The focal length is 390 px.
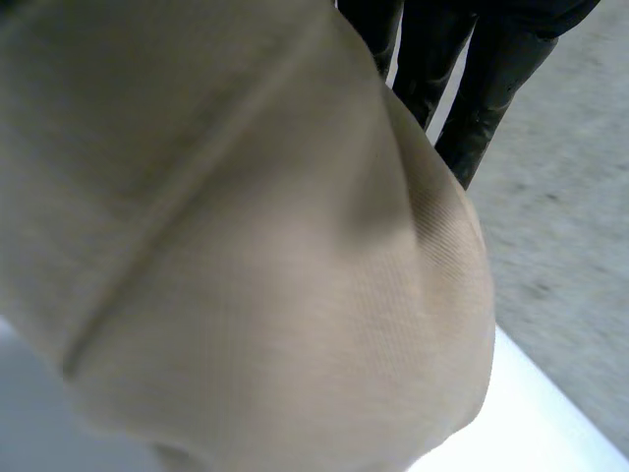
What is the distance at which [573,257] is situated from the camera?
1.597 ft

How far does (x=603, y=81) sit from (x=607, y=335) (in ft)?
1.029

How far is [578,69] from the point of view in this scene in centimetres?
48.8

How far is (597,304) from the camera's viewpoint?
18.64 inches

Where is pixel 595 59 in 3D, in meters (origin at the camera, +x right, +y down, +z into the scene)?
(0.355, -0.217, 0.480)

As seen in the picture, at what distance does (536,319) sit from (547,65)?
334 millimetres

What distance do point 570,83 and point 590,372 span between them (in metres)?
0.366

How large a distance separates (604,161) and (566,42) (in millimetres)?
162

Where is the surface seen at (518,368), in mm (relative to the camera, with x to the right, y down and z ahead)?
(228, 149, 422)

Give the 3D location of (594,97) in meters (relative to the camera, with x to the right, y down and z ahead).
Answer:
(0.354, -0.169, 0.479)

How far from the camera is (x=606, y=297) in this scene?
0.469m

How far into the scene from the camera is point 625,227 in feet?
1.513

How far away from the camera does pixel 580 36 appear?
1.600 feet

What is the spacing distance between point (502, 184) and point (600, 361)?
25.0 centimetres

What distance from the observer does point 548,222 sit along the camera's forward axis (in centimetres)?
50.1

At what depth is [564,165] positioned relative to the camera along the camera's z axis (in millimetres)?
494

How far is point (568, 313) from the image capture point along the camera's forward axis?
1.603 ft

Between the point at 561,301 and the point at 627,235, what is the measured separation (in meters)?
0.108
